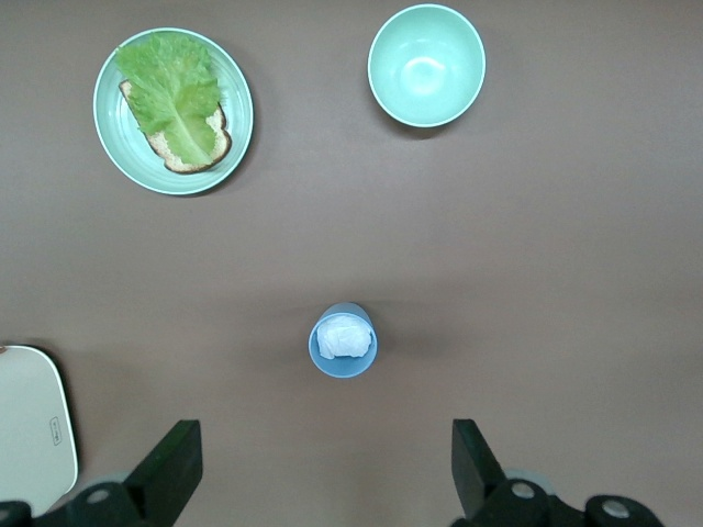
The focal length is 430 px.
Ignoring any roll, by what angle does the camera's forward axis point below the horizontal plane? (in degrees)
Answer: 81
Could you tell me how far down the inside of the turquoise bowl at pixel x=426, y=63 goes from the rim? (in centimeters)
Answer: 3.7
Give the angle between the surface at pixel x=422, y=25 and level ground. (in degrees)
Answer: 42
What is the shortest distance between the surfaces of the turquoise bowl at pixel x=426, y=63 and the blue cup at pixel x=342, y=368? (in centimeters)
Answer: 23.0
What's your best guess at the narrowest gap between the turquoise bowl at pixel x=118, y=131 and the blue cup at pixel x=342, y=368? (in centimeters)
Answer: 21.2
